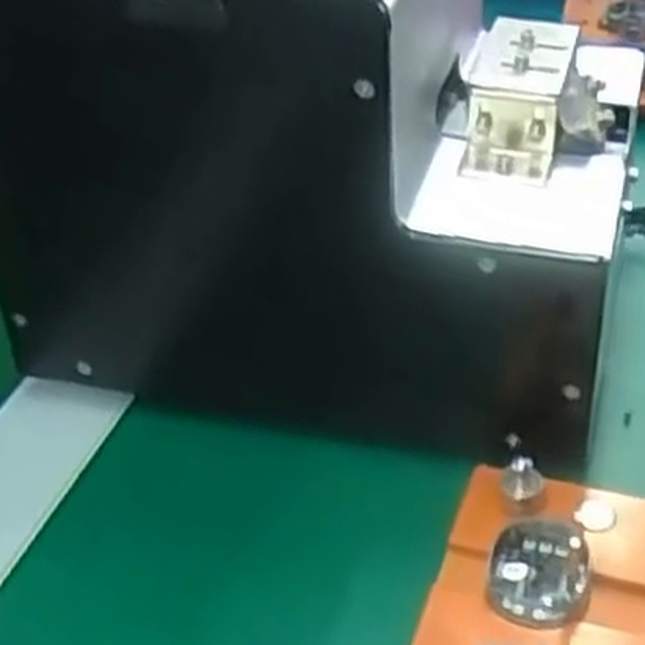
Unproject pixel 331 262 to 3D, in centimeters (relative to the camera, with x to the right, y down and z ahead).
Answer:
(0.3, -1.6, 30.9)

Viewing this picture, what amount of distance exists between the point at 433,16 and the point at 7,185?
14.1 centimetres

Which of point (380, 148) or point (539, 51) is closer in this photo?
point (380, 148)

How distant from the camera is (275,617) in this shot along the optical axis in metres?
0.345

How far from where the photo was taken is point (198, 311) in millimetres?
331

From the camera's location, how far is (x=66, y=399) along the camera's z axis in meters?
0.364

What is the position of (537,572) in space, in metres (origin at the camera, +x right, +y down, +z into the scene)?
(0.054, 0.062, 0.285)

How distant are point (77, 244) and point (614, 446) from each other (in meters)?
0.170

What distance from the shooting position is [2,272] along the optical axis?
34.1 centimetres

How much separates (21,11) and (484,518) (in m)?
0.176

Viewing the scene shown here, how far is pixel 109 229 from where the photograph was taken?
12.61 inches

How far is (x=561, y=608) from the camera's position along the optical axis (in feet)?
0.906

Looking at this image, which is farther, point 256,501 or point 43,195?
point 256,501

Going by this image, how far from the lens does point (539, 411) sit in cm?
32.3

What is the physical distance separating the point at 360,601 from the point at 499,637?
0.079 m

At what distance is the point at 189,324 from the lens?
334 millimetres

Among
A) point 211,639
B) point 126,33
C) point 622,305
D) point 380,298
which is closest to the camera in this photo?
point 126,33

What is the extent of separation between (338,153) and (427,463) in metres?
0.106

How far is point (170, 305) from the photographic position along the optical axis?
1.090ft

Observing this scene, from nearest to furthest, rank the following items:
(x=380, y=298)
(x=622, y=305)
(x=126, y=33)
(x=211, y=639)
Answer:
(x=126, y=33)
(x=380, y=298)
(x=211, y=639)
(x=622, y=305)

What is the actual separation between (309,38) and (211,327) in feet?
0.330

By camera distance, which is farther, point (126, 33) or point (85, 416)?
point (85, 416)

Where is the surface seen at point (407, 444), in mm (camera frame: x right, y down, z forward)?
(25, 36, 340)
